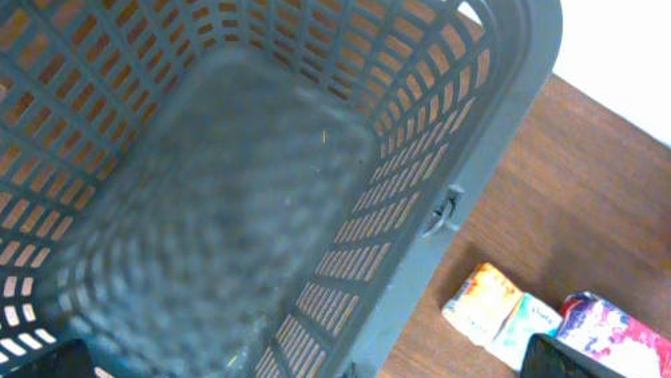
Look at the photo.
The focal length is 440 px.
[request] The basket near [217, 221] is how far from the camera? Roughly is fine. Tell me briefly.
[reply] Depth: 46 centimeters.
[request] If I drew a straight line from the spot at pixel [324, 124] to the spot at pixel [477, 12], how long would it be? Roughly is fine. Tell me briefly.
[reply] Around 24 centimeters.
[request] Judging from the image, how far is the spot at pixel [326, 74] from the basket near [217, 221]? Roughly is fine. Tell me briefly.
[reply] About 20 centimeters, straight-line.
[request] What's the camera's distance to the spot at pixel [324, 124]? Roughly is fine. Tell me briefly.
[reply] I'd say 50 centimeters.
